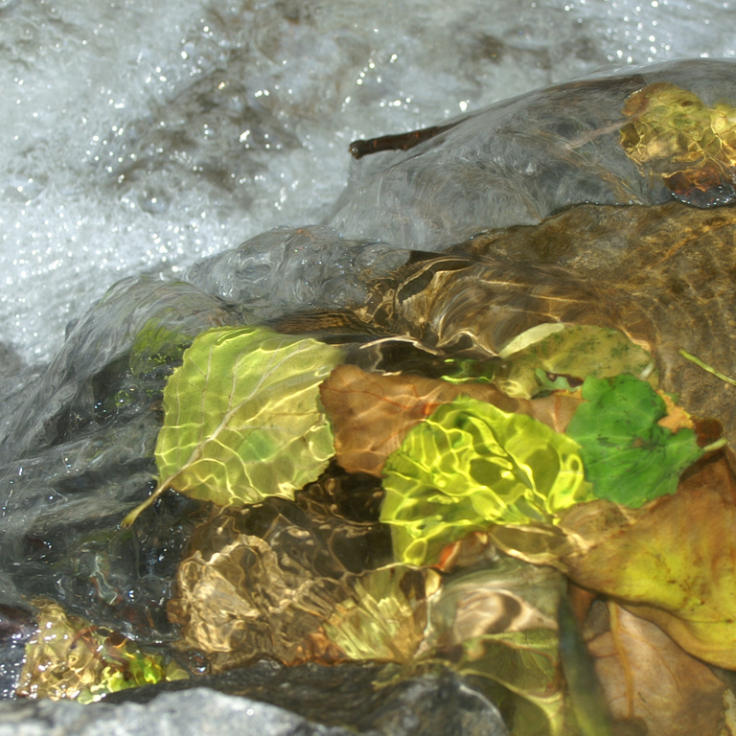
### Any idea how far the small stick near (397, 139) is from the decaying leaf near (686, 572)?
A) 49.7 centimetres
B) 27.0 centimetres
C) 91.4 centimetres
B

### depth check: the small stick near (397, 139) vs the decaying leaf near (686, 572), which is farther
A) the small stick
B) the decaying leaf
A

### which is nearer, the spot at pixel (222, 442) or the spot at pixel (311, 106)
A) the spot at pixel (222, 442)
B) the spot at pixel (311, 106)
A

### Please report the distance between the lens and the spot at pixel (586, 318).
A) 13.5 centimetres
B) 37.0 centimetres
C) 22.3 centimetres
B

